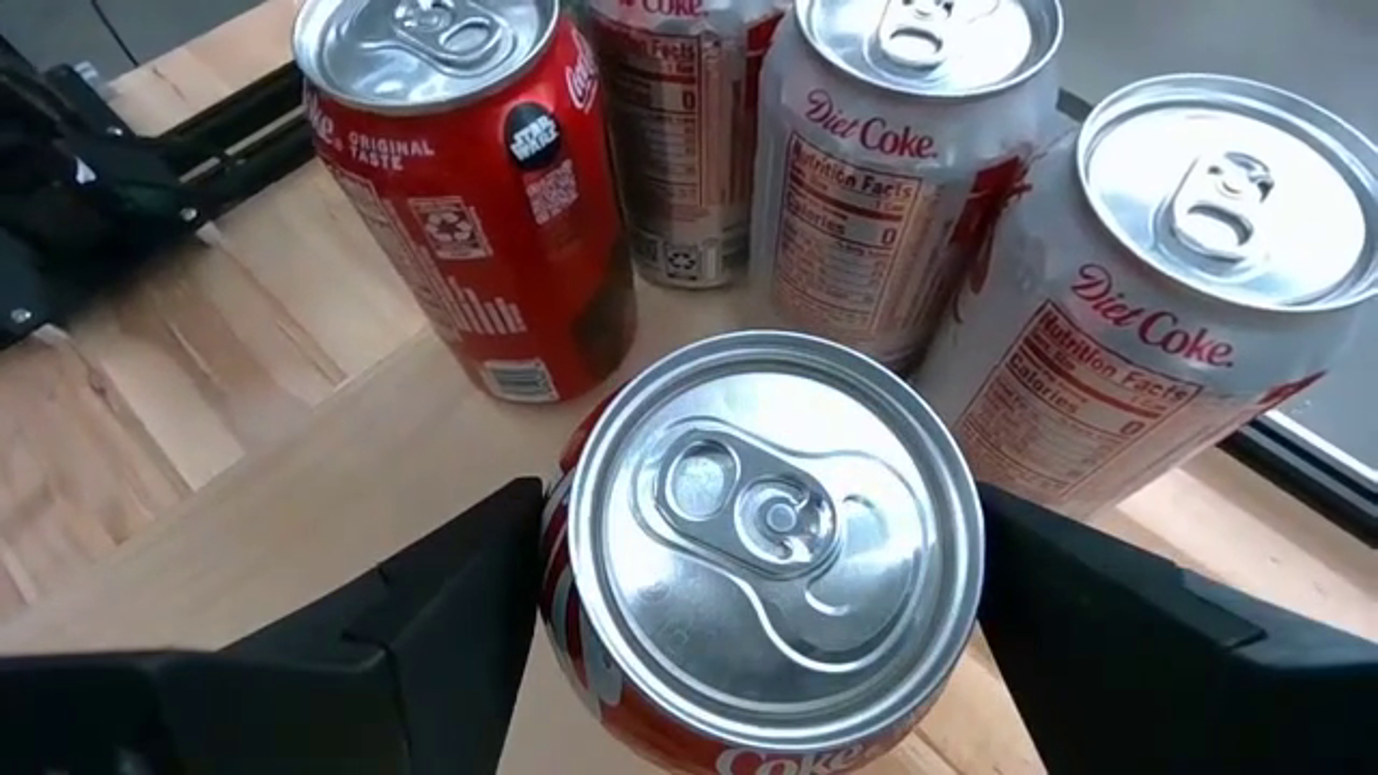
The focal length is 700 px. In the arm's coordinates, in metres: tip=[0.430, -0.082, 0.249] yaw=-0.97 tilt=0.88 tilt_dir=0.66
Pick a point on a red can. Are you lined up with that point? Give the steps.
Red can: at (752, 547)
Going straight down, the gripper lands at: (769, 505)
Error right in the picture ≈ -0.003 m
Error up in the picture ≈ -0.013 m
Picture right, in the arm's axes = (cos(yaw), sin(yaw)) = (cos(-0.97), sin(-0.97)) = (0.565, -0.825)
Picture up, in the arm's axes = (-sin(yaw), cos(yaw)) = (0.825, 0.565)
Move = error right × picture right + error up × picture up = -0.003 × (0.565, -0.825) + (-0.013) × (0.825, 0.565) = (-0.012, -0.005) m
Goal = tip + move = (0.430, -0.082) + (-0.012, -0.005) = (0.418, -0.087) m
Distance to move = √((-0.012)² + (-0.005)²) = 0.013 m
Lined up (within 0.02 m)? 0.013 < 0.02, so yes
